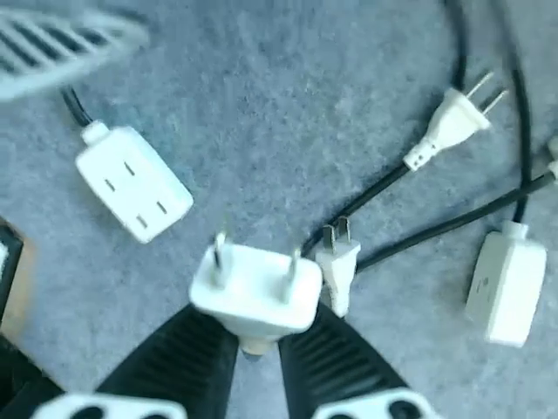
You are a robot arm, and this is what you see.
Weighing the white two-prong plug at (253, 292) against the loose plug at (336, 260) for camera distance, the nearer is the white two-prong plug.
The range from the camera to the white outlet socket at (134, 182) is 178 millimeters.
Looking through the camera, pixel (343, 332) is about 98 millimeters away.
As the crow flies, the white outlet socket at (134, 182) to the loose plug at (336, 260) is 100 millimeters.
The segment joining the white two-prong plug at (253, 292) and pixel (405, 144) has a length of 130 millimeters.
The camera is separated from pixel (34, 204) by 198 millimeters.
